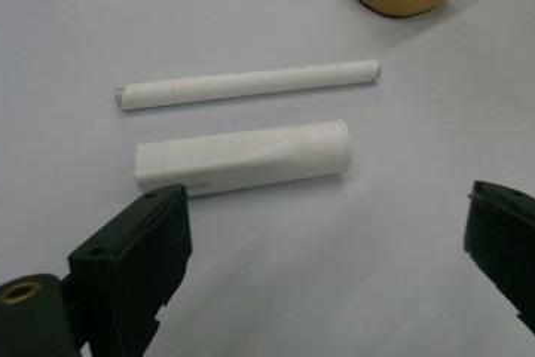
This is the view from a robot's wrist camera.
Lengthwise, the short white cap-like tube at (220, 162) comes in at around 86 mm.
To fit around the short white cap-like tube at (220, 162), the fingers should spread 22 mm.
From the lens, the short white cap-like tube at (220, 162) is about 128 mm away.
